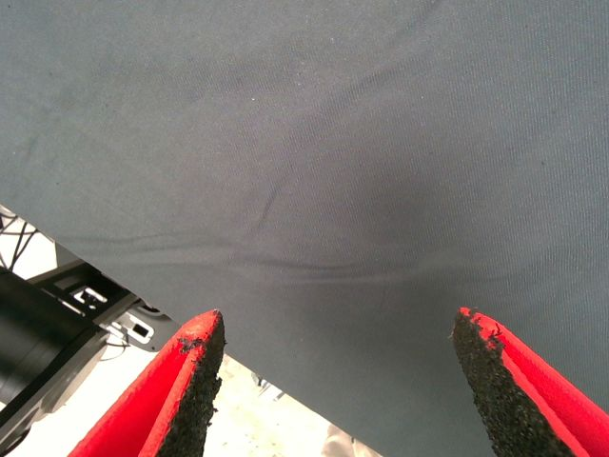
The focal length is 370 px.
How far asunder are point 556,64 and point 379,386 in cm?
18.6

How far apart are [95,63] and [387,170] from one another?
147 millimetres

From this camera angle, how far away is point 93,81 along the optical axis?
17.4 centimetres

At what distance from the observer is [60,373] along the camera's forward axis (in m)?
0.419

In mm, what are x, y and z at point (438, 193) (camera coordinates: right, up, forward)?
(63, 20, 176)

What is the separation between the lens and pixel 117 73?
0.172 meters

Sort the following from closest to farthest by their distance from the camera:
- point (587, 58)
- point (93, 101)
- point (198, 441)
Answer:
1. point (198, 441)
2. point (587, 58)
3. point (93, 101)

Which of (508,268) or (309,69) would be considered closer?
(309,69)

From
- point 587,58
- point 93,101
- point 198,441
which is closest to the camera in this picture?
point 198,441

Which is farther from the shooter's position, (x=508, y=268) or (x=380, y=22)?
(x=508, y=268)

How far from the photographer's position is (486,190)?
0.173m

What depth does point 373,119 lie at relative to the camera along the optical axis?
6.58 inches

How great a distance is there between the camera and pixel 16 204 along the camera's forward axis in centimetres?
20.3

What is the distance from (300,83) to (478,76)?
7.7 centimetres

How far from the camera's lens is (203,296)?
0.211 m

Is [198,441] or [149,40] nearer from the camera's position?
[198,441]

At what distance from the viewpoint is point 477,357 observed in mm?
86

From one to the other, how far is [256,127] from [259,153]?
13mm

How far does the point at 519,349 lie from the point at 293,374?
0.548 ft

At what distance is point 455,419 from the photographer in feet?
0.726

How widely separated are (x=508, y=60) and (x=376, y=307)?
0.132m

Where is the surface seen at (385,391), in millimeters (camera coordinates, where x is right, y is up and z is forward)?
(47, -94, 220)

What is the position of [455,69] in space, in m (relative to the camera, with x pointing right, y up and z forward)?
(0.064, 0.072, 0.156)
